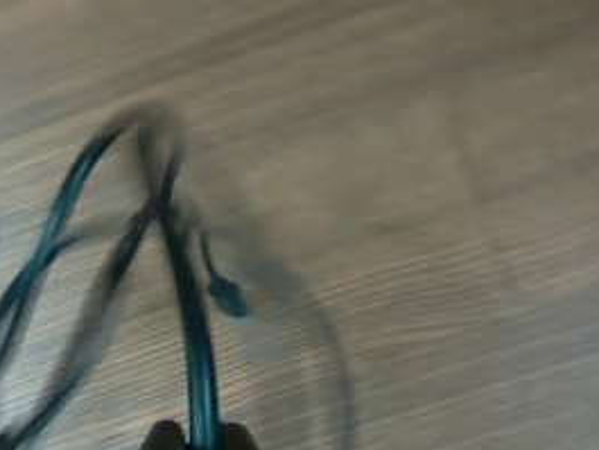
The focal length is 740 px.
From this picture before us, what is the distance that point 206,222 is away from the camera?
0.33m

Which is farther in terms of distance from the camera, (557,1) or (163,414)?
(557,1)

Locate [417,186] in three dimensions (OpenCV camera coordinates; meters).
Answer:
(0.051, -0.017, 0.333)

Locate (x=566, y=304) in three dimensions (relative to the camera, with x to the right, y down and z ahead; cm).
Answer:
(11.0, 3.3, 32.6)

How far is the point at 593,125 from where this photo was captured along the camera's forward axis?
1.101 feet

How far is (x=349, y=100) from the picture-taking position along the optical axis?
1.110ft

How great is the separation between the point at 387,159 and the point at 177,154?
0.313ft

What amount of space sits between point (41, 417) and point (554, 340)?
224 millimetres

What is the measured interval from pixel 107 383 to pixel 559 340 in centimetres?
19.4

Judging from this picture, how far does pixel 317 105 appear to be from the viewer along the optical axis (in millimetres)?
338

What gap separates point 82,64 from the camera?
0.34m

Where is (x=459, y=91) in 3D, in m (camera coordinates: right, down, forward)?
(0.071, -0.060, 0.338)

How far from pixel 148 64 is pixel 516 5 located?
17.1cm

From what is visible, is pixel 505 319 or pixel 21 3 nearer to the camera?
pixel 505 319

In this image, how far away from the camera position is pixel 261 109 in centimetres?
33.8

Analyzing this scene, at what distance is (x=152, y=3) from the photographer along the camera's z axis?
346mm

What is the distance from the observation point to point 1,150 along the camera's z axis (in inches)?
13.29

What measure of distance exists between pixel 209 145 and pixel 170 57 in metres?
0.05

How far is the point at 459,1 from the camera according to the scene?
1.126 ft

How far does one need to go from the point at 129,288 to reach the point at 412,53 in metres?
0.17
